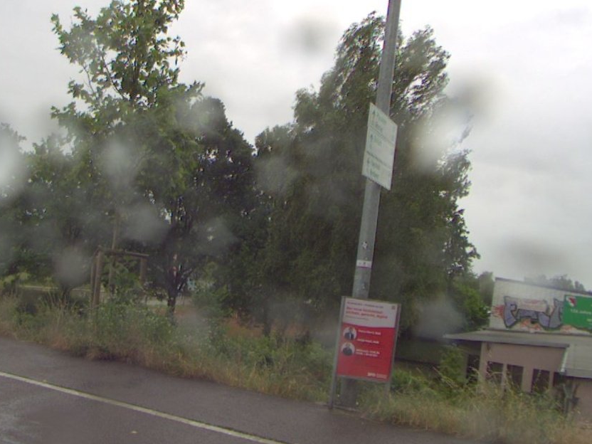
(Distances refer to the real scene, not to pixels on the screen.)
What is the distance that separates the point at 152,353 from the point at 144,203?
28.6 meters

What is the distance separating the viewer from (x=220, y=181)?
130 feet

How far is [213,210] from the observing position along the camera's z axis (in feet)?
133

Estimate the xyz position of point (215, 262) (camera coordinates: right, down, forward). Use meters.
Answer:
(-4.47, 2.12, 38.85)

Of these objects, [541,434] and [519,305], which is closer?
[541,434]

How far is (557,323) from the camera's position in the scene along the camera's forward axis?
2128 inches

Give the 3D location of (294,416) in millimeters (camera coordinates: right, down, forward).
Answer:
(-21, 1978, 7444)

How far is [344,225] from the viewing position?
3387 cm

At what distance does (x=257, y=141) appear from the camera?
40639mm

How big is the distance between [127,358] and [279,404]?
2465 mm

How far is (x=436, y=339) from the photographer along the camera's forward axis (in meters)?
57.2

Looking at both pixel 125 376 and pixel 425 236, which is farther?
pixel 425 236

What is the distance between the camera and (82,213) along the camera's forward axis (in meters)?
41.3

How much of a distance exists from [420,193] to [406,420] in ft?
100

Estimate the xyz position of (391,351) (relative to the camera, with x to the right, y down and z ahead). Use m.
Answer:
(1.05, 1.42, 8.28)

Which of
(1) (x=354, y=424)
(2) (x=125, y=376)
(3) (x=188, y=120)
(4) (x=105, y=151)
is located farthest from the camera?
(4) (x=105, y=151)

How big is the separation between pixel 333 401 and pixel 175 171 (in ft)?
13.9

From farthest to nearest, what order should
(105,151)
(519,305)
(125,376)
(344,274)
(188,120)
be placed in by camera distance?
(519,305) > (344,274) > (105,151) > (188,120) > (125,376)

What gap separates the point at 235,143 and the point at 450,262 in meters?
20.9

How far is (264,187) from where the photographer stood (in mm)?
39489

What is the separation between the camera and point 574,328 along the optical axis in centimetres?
5372

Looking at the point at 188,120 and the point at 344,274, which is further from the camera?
the point at 344,274

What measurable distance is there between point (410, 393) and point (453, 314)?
44125mm
